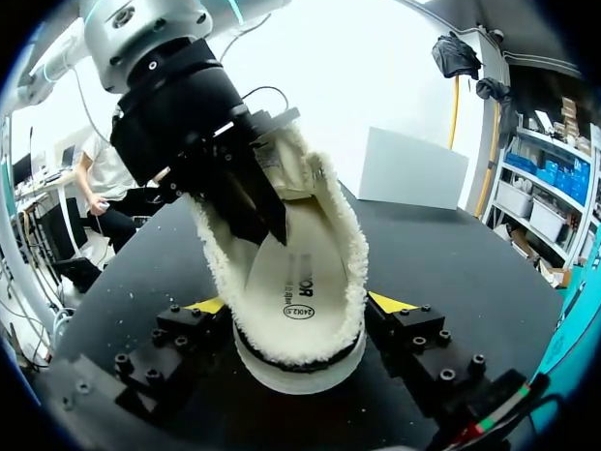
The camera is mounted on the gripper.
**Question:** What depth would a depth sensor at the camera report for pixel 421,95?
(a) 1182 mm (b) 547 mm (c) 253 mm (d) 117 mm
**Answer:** (a) 1182 mm

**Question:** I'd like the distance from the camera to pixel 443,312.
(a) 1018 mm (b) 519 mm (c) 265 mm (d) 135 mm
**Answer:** (d) 135 mm

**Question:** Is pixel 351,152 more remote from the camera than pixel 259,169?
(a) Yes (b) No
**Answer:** (a) Yes

